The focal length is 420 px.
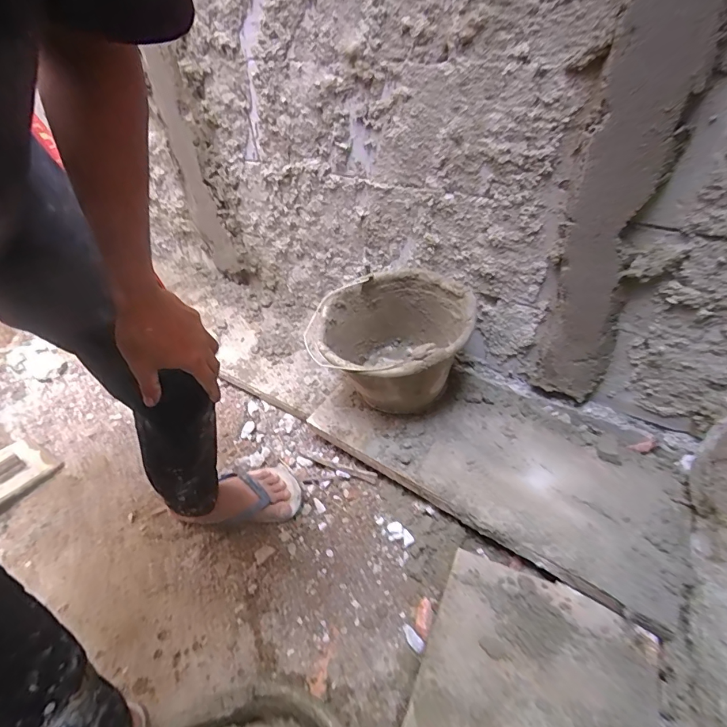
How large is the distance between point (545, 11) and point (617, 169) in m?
0.236

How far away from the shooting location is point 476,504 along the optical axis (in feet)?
2.466

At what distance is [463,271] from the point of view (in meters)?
0.864

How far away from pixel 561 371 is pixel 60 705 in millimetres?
938

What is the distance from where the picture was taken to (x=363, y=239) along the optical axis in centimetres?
95.1

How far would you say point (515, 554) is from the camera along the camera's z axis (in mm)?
745

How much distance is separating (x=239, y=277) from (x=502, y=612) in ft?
3.584

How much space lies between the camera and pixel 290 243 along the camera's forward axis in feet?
3.527

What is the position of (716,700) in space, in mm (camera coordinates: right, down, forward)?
(415, 396, 490)

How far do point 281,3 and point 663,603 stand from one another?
3.702ft

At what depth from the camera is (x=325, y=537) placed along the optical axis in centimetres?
82.7

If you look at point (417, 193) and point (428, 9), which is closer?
point (428, 9)

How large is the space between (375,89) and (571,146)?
34.2cm

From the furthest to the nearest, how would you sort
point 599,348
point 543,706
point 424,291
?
point 424,291 > point 599,348 > point 543,706

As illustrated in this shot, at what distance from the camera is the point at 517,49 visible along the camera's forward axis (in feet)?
1.946

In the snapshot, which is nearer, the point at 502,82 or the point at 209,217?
the point at 502,82

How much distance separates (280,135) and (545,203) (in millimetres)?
555

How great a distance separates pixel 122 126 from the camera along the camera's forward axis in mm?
366

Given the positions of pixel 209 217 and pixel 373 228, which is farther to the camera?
pixel 209 217

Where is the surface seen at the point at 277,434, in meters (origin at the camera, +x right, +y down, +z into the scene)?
(-0.206, 0.170, 1.004)

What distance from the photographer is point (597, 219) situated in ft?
2.177

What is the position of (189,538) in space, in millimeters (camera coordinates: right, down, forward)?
(-351, 354, 844)

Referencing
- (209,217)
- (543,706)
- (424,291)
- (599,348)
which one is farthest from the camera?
(209,217)
